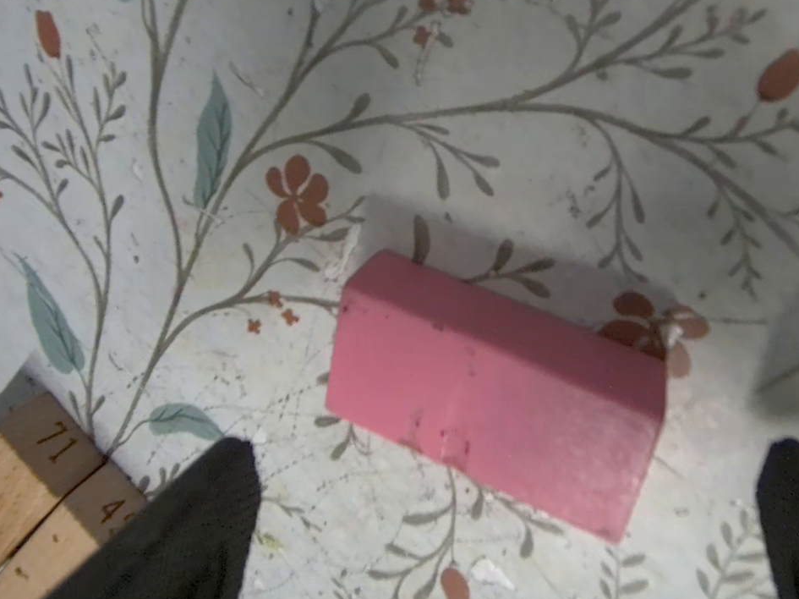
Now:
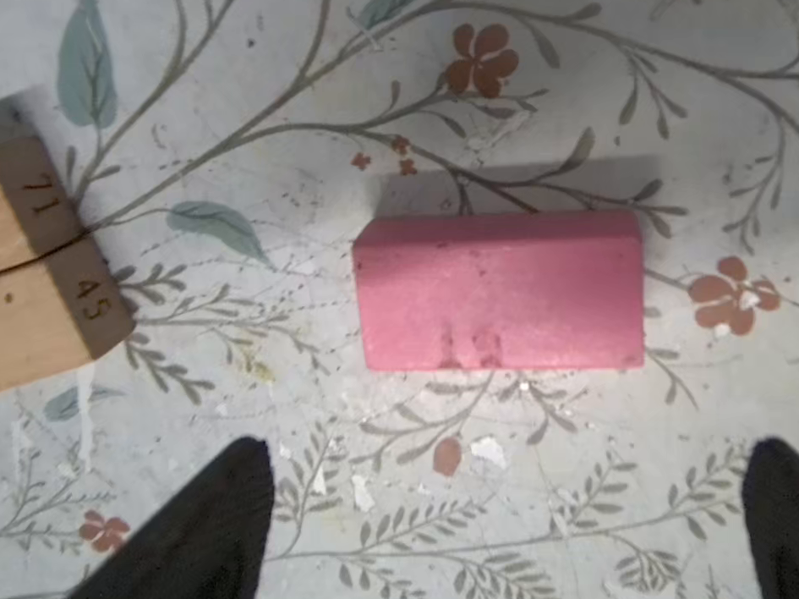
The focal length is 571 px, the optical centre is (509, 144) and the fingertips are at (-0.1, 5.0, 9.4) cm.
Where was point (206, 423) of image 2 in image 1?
out of view
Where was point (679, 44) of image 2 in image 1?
[455, 95]
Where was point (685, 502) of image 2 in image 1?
[722, 588]
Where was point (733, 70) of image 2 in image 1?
[520, 95]
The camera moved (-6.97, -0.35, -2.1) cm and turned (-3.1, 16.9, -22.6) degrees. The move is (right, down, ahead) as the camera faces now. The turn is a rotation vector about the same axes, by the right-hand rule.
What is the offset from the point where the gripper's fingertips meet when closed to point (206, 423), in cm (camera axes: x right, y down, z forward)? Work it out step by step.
Same point in image 1: out of view, so can't triangulate
Depth ≈ 14.9 cm
Right of the camera ≈ -7.9 cm
Down from the camera ≈ 6.8 cm
Offset = (right, down, depth) − fingertips = (-7.9, 6.8, 14.9) − (-0.1, 5.0, 9.4) = (-7.8, 1.8, 5.5) cm
If I closed now, would that point be between the fingertips? no
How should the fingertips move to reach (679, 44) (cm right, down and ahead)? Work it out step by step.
Same point in image 1: (455, 95)
Lens distortion: small
Without the rotation = (455, 95) rotated by (3.1, -16.9, 22.6) degrees = (311, 7)
Shift in x = 311 − 679 = -368 px
Pixels from centre = 311 − 509 = -198 px
Depth = (focal length × move right − pixels from centre × move ahead) / shift = (571 × (-6.97) − (-198) × (-2.1)) / (-368) = (-3979.87 − 415.8) / (-368) = -4395.67 / (-368) = 11.9 cm
Right of the camera = (x − centre x) × depth / focal length = (679 − 509) × 11.9 / 571 = 3.5 cm
Down from the camera = (y − centre y) × depth / focal length = (44 − 144) × 11.9 / 571 = -2.1 cm
Offset = (right, down, depth) − fingertips = (3.5, -2.1, 11.9) − (-0.1, 5.0, 9.4) = (3.6, -7.1, 2.5) cm
If I closed now, would that point be between the fingertips? no
